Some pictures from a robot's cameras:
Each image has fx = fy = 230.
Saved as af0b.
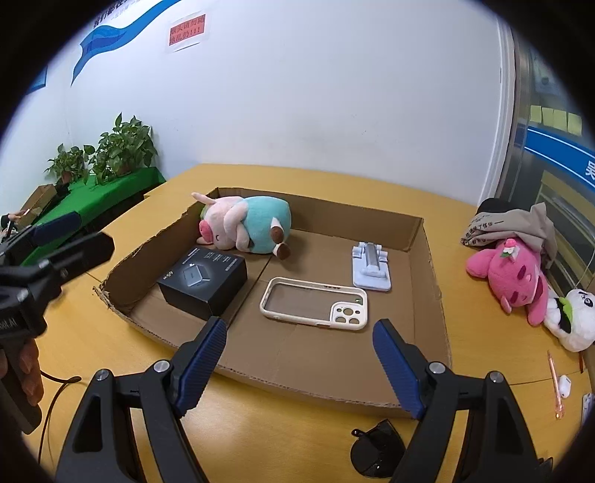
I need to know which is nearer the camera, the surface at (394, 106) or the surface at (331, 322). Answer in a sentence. The nearer to the camera, of the surface at (394, 106) and the surface at (331, 322), is the surface at (331, 322).
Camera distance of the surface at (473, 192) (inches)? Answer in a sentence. The depth of the surface at (473, 192) is 29.4 inches.
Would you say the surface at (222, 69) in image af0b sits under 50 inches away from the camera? Yes
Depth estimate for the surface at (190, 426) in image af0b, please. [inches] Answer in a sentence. From where the picture was taken, the surface at (190, 426) in image af0b is about 7.1 inches away.
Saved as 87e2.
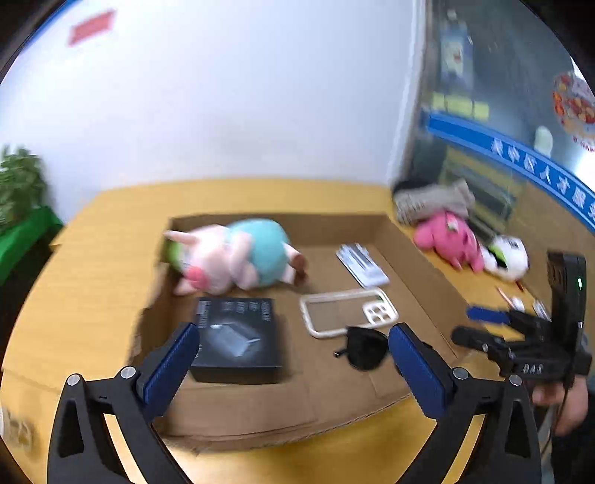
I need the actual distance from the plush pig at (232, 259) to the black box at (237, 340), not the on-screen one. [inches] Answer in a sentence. Between the plush pig at (232, 259) and the black box at (237, 340), the distance is 4.5 inches.
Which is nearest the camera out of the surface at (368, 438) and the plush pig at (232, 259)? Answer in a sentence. Of the plush pig at (232, 259) and the surface at (368, 438), the one nearer the lens is the surface at (368, 438).
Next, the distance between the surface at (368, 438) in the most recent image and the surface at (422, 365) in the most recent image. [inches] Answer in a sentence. The vector from the surface at (368, 438) in the most recent image to the surface at (422, 365) in the most recent image has a length of 8.4 inches.
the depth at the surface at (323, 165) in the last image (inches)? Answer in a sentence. Along the camera's viewing axis, the surface at (323, 165) in the last image is 36.3 inches out.
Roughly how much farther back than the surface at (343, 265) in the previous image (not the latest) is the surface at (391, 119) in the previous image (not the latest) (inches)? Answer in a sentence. The surface at (391, 119) in the previous image (not the latest) is more remote from the camera than the surface at (343, 265) in the previous image (not the latest) by 11.5 inches.
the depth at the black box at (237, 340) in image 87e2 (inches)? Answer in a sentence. From the lens, the black box at (237, 340) in image 87e2 is about 9.2 inches away.
